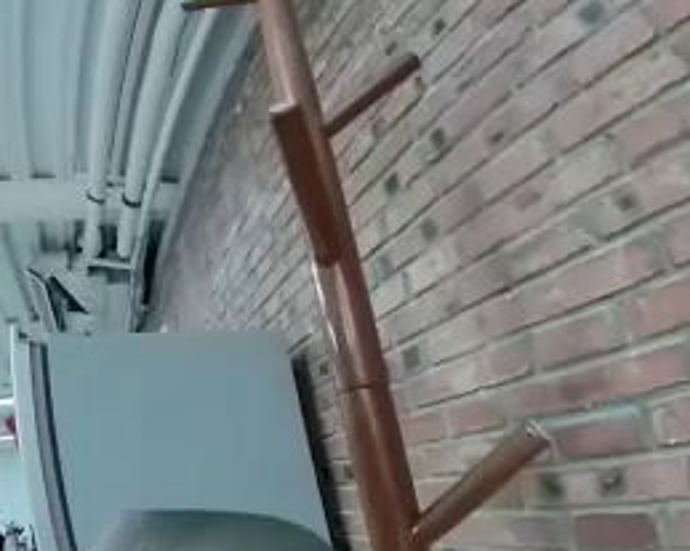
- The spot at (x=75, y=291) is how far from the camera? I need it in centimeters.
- 241.9 cm
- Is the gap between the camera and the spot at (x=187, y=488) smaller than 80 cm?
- Yes
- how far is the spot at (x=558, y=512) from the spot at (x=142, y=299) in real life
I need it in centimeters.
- 307.0 cm
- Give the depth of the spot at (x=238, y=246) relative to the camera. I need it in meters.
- 1.347 m
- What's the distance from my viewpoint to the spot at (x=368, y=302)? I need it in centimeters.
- 23.9 cm
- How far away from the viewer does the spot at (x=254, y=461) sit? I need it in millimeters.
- 710 mm
